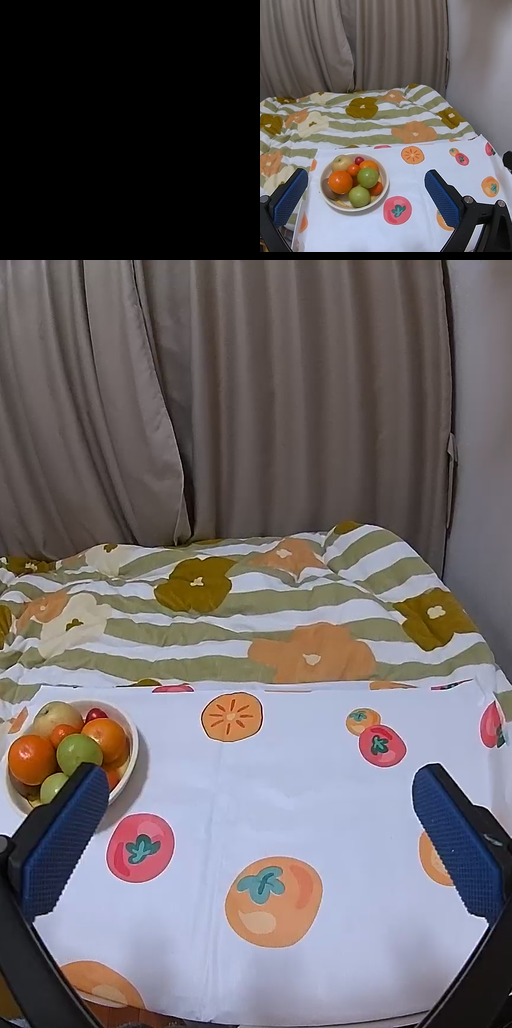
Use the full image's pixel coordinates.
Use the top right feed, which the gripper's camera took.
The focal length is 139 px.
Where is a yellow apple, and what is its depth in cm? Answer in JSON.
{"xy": [342, 162], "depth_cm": 36.8}
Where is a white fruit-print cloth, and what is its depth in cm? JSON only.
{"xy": [368, 235], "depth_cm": 25.9}
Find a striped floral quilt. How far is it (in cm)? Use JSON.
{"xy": [368, 120], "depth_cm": 95.3}
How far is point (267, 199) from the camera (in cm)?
6.5
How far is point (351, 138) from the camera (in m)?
0.840
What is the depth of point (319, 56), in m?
1.127
